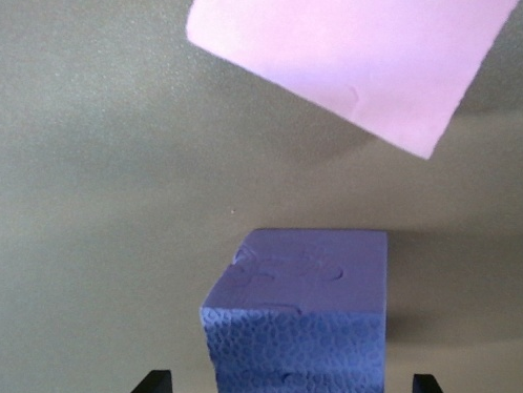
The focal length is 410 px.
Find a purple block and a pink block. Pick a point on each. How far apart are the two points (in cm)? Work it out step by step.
Purple block: at (299, 335), depth: about 12.3 cm
Pink block: at (346, 58), depth: about 8.6 cm
Offset in the image plane: about 6.8 cm
Depth offset = 12.3 - 8.6 = 3.7 cm
Straight-line distance = sqrt(offset in the image plane^2 + depth offset^2) = sqrt(6.8^2 + 3.7^2) = 7.7 cm
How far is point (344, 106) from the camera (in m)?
0.09
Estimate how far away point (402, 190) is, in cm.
16.1
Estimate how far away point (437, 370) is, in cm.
19.8
